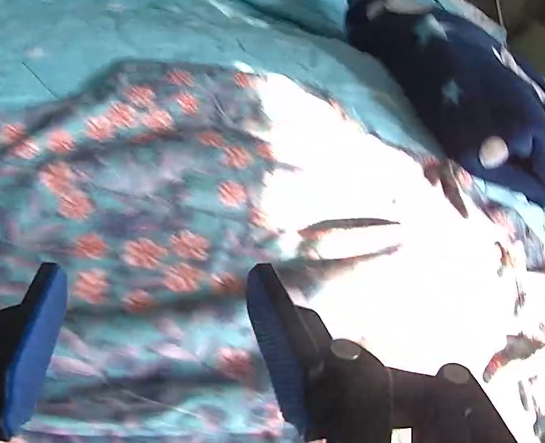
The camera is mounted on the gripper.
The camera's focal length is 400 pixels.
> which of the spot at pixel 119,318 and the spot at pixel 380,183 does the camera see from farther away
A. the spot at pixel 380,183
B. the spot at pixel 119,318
A. the spot at pixel 380,183
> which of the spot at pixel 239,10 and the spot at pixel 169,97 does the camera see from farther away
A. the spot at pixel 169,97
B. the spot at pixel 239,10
B. the spot at pixel 239,10
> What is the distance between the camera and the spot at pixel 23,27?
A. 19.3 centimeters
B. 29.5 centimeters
B. 29.5 centimeters
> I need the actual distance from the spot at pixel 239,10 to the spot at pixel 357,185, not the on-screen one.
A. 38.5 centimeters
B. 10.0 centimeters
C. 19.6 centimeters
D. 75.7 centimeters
A. 38.5 centimeters
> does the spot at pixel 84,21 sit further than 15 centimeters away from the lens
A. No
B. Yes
B. Yes
